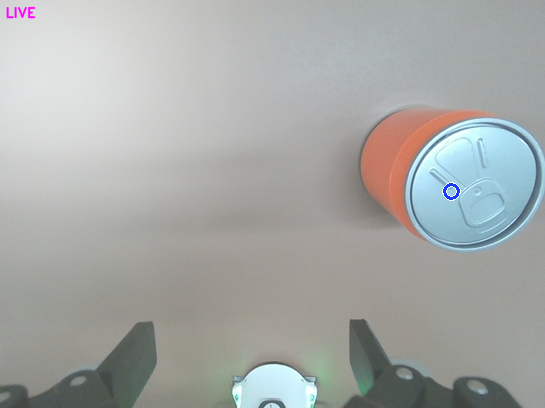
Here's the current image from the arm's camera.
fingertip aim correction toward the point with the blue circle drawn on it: 22.5 cm right, then 4.9 cm up.
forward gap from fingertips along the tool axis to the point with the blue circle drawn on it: 23.3 cm.
